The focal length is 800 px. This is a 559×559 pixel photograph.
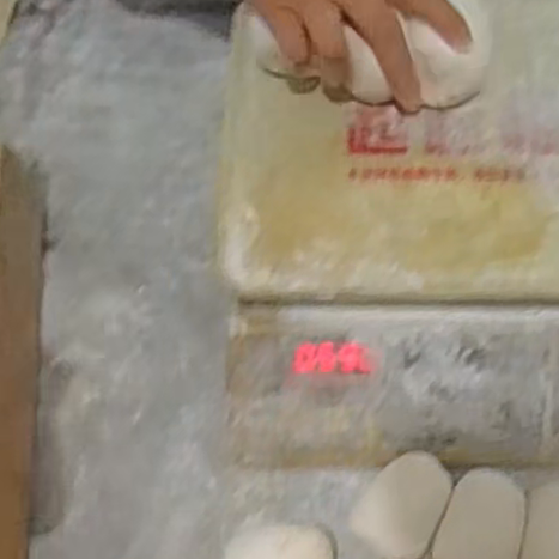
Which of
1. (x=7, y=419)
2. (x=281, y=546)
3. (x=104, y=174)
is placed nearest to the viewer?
(x=281, y=546)

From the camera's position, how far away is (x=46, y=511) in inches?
20.33

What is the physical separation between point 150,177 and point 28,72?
6.03 inches

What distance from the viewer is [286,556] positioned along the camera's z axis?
1.470 ft

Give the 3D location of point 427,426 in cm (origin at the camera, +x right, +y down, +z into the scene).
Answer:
(9.2, 9.2, 48.6)

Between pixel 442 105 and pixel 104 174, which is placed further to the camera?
pixel 104 174

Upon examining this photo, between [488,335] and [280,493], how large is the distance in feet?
0.544

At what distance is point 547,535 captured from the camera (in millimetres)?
444

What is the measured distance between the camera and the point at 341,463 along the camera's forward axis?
50.4 centimetres

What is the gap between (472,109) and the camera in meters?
0.517

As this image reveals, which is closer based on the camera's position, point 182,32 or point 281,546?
point 281,546

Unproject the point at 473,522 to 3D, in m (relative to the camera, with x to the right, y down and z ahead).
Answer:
(0.115, 0.144, 0.454)

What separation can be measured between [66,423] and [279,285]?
18.5 cm

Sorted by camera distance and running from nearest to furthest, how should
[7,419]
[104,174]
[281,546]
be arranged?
[281,546] → [7,419] → [104,174]

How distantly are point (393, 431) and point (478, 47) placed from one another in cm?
23.6

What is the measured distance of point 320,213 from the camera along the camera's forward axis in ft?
1.627

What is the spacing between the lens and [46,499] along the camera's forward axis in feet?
1.707

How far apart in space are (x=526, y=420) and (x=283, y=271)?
173mm

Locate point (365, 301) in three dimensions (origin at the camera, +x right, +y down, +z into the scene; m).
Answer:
(0.050, 0.014, 0.466)

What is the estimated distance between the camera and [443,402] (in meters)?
0.481

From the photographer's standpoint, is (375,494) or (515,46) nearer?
(375,494)

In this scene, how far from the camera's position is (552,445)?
47.7cm

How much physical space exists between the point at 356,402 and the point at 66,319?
22.4cm
